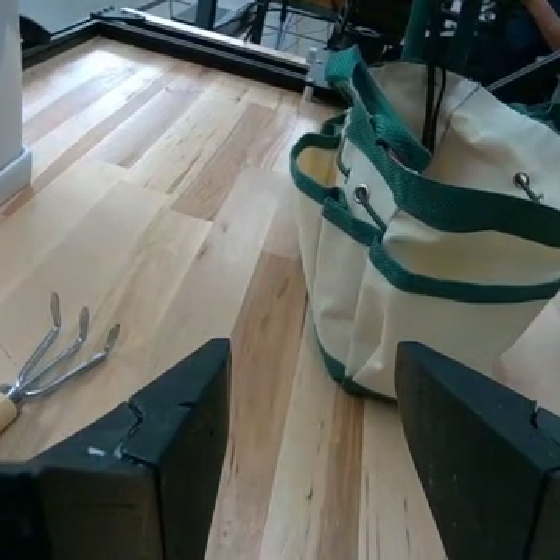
the rake near (24, 381) relative to the jaws, all three axes please
Reply in plain English.

Using the gripper's own axes, the move from the fingertips to the rake near (24, 381) is 13.2 cm to the left, 7.5 cm down and 12.0 cm forward.

